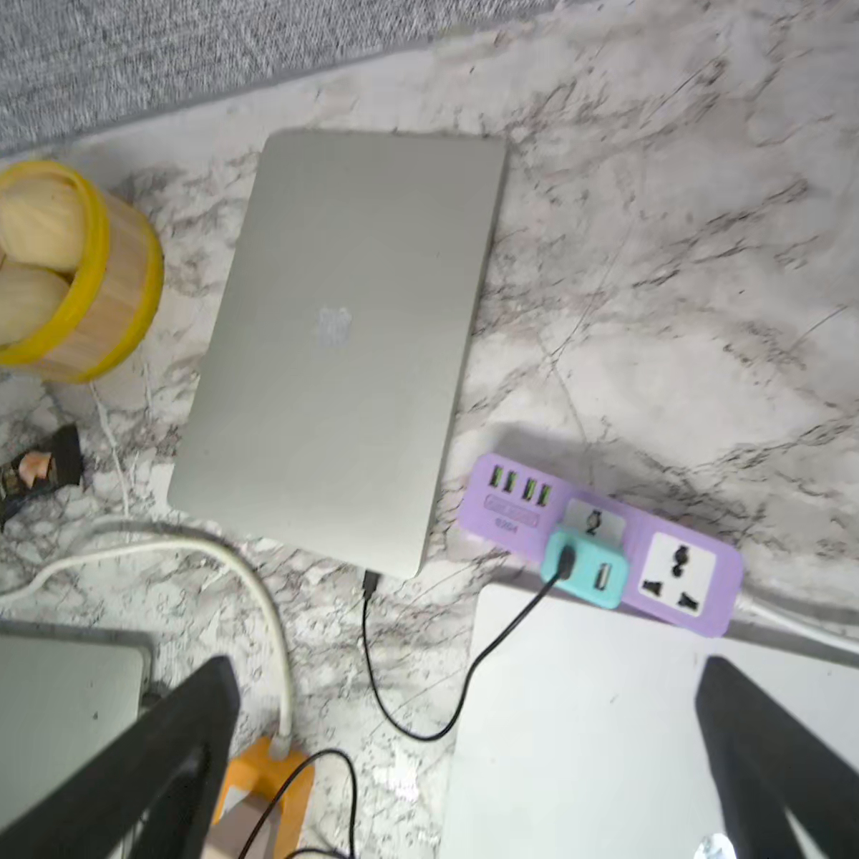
Let me know the depth of the laptop @ [331, 368]. Tell me briefly.
Estimated at 36.0 centimeters.

Is the laptop @ [331, 368] leftward or rightward of the gripper? Tell me briefly.
Left.

I need to line up with the purple power strip @ [517, 502]. How far sideways? Tell me briefly.
From here, 2.6 centimeters to the right.

Find the distance between the purple power strip @ [517, 502] and the camera. Answer in a sentence.
I'd say 29.3 centimeters.

